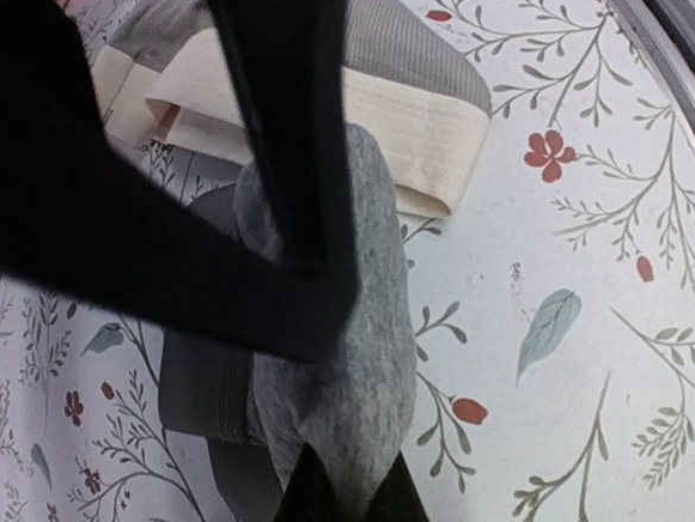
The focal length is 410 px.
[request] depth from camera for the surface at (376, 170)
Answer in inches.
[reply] 3.8 in
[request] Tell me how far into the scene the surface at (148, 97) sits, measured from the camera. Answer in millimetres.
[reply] 137 mm
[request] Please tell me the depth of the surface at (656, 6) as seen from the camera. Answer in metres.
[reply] 0.120 m
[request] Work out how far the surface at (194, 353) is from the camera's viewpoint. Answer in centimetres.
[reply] 11.2 cm
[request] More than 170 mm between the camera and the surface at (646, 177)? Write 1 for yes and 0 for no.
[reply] 0
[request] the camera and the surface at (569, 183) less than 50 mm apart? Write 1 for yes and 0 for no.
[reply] 0
